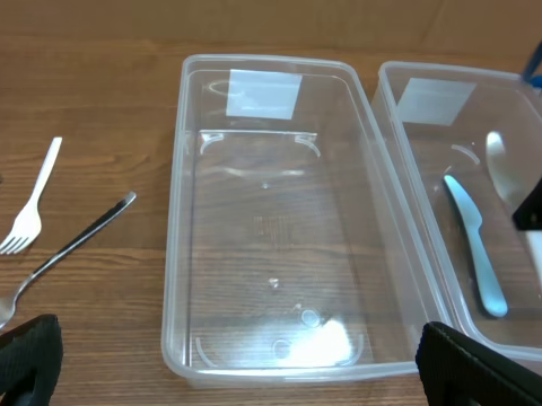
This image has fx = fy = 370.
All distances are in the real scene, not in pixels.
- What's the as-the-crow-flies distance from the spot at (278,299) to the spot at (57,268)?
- Just about 0.205 m.
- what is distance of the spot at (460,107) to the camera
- 0.469 m or so.
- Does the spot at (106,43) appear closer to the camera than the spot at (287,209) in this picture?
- Nope.
